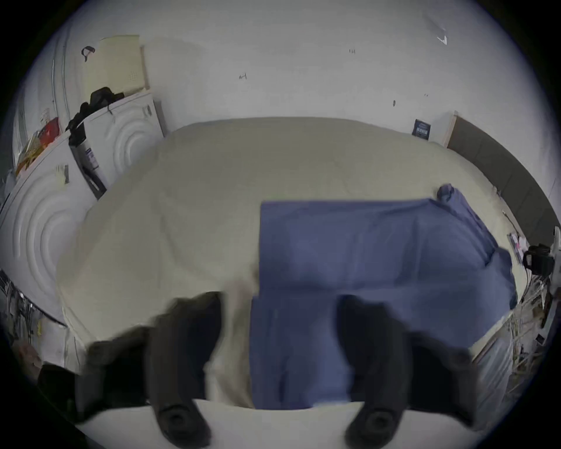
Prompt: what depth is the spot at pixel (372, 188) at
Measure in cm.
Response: 32.9cm

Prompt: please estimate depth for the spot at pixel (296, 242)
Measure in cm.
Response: 24.1cm

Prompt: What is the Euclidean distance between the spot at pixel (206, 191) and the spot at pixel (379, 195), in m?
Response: 0.375m

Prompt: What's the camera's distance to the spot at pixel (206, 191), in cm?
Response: 33.2cm

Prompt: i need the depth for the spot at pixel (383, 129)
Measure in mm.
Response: 756mm

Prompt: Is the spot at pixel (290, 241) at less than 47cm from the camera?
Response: yes

